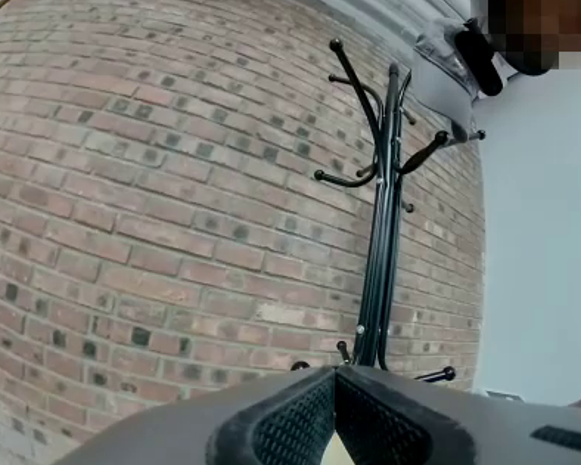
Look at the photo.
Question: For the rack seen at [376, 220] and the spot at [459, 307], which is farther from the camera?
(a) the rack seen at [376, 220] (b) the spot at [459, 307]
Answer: b

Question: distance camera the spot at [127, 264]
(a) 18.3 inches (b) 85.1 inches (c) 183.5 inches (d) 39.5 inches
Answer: a

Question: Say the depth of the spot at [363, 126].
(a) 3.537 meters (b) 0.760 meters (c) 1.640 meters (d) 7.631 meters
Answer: b

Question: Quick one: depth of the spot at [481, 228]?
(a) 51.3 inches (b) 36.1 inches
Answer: b

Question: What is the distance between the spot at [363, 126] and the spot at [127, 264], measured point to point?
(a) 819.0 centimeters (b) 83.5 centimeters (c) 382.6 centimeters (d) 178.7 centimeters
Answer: b

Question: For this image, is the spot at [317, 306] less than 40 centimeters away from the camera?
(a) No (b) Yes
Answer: a

